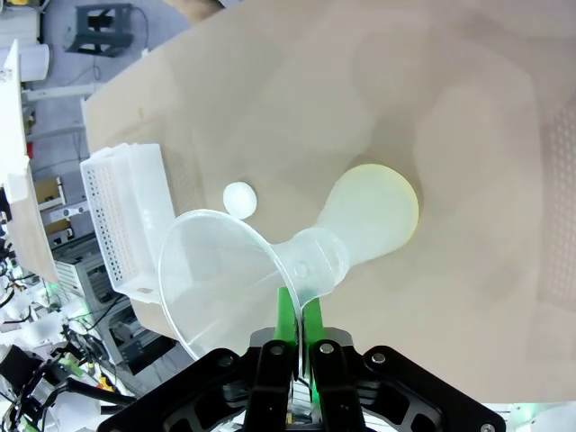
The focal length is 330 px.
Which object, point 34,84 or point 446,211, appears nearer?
point 446,211

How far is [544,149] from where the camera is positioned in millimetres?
260

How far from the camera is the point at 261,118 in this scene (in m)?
0.422

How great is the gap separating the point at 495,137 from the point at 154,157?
1.668 feet

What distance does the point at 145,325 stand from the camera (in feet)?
2.486

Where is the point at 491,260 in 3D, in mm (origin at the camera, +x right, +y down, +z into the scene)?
(230, 45, 321)

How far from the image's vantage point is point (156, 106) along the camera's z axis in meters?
0.520

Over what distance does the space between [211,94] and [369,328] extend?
1.328 ft

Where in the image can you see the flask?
(360, 216)

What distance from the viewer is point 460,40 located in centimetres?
27.4

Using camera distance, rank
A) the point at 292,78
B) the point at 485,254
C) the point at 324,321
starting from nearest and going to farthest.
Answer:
1. the point at 485,254
2. the point at 292,78
3. the point at 324,321

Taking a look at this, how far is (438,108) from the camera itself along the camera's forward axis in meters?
0.310

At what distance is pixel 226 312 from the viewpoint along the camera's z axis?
19.3 cm

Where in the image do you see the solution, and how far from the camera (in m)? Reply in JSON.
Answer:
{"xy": [382, 202], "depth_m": 0.308}

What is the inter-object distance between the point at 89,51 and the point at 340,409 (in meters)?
2.449

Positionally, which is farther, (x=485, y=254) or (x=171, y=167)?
(x=171, y=167)

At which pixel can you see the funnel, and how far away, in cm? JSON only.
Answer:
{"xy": [225, 279], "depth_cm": 19.5}

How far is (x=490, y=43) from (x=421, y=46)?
7.8 centimetres

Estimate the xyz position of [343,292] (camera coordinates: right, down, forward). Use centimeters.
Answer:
(7.4, 9.7, 43.3)

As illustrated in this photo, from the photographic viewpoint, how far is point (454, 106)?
301 mm
